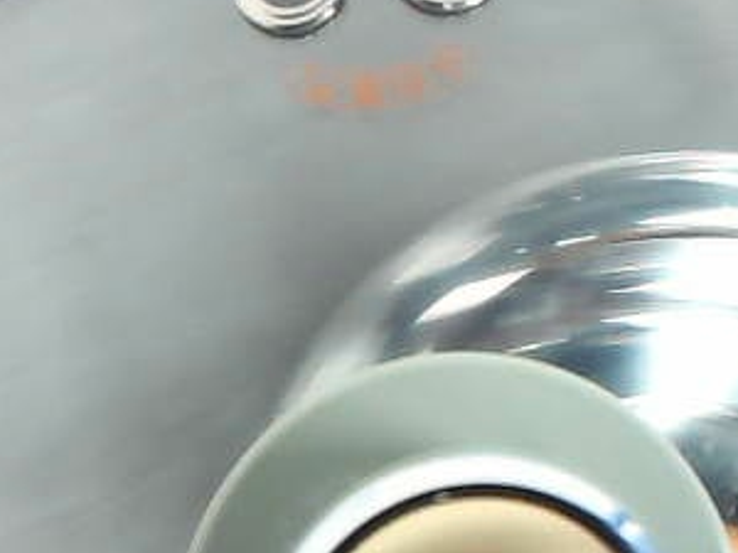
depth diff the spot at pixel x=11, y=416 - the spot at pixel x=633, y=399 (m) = 0.149
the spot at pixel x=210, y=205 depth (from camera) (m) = 0.465
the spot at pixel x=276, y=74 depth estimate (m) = 0.481
